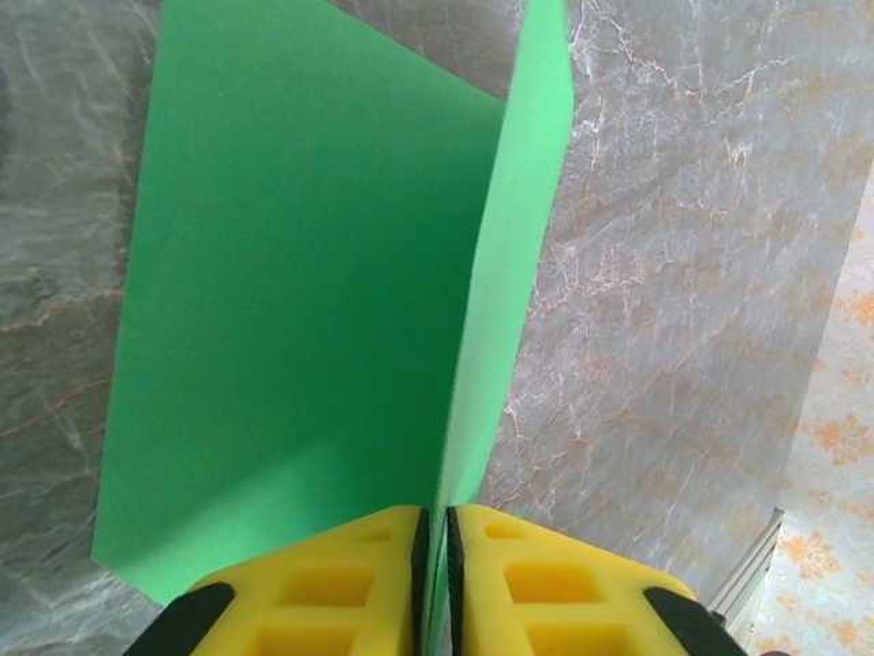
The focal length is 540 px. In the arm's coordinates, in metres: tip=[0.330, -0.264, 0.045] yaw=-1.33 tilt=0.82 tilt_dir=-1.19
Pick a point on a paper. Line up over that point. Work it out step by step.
Paper: at (301, 301)
Spot straight below the gripper: (347, 470)
Offset right in the picture ≈ -0.005 m
Offset up in the picture ≈ 0.036 m
Picture right, in the arm's axes = (cos(yaw), sin(yaw)) = (cos(-1.33), sin(-1.33)) = (0.238, -0.971)
Picture up, in the arm's axes = (-sin(yaw), cos(yaw)) = (0.971, 0.238)
Move = offset right × picture right + offset up × picture up = -0.005 × (0.238, -0.971) + 0.036 × (0.971, 0.238) = (0.034, 0.013) m
Goal = tip + move = (0.330, -0.264) + (0.034, 0.013) = (0.364, -0.251) m
Distance to move = √(0.034² + 0.013²) = 0.036 m
Lined up before moving (within 0.02 m)? 0.036 ≥ 0.02, so no
